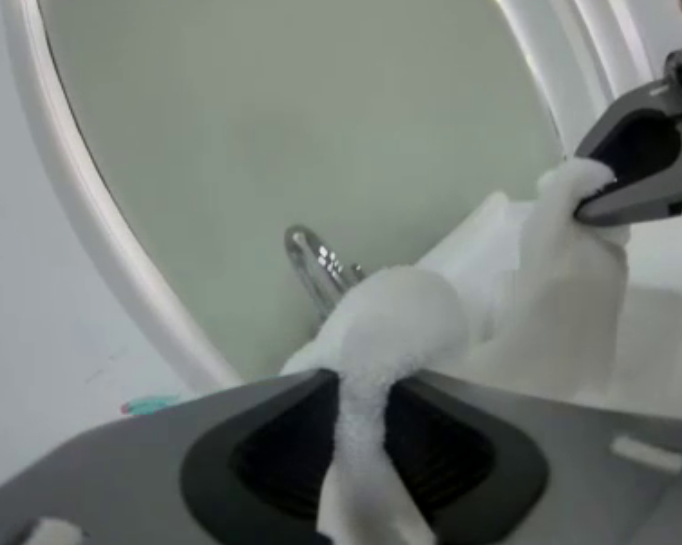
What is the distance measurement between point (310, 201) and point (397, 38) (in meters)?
0.507

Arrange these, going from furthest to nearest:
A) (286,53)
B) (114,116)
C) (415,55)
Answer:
(415,55) → (286,53) → (114,116)

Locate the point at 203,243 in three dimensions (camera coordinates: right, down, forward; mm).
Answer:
(-267, -51, 492)

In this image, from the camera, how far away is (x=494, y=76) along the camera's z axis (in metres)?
0.694

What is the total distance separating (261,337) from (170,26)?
68.8 centimetres

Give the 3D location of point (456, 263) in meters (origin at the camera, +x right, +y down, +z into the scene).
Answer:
(0.216, -0.014, 0.482)

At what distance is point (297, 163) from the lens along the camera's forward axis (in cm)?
52.9

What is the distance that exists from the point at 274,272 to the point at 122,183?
13.71 inches

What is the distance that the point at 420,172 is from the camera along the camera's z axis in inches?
25.43

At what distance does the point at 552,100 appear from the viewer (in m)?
0.828

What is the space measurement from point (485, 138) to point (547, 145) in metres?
0.422

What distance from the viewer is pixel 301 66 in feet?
1.579

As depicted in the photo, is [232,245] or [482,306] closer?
[482,306]

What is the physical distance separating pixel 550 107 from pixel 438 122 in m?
0.732

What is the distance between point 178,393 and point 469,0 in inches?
53.00

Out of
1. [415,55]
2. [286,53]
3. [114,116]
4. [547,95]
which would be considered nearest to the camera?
[114,116]

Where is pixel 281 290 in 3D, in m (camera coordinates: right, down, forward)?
(-0.126, 0.039, 0.568)

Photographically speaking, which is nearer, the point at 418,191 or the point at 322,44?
the point at 322,44

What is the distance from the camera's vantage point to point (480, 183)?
736mm

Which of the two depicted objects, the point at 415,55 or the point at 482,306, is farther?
the point at 415,55

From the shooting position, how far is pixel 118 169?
15.84 inches

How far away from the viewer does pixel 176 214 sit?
1.518 ft

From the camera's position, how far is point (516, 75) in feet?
2.413
